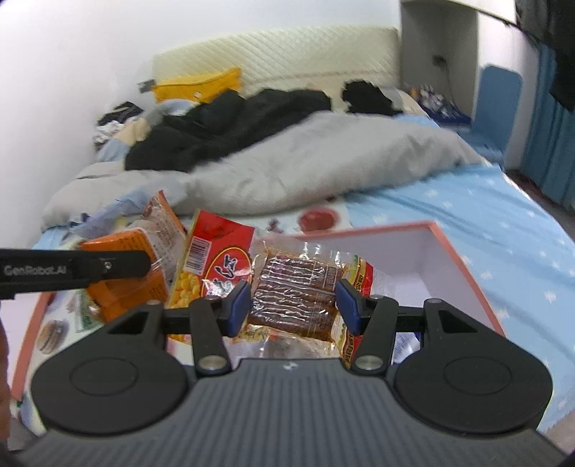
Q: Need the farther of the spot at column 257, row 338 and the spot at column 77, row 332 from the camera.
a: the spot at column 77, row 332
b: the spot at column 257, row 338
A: a
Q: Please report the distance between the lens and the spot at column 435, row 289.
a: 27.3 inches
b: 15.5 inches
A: b
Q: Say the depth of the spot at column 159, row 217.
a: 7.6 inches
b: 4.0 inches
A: a
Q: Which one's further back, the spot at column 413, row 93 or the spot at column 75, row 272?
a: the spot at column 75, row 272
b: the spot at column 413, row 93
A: b
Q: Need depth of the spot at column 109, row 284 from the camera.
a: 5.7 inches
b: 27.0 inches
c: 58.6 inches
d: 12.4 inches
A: a
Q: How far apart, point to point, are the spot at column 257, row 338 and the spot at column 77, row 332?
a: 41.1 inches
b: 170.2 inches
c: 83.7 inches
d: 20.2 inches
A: d
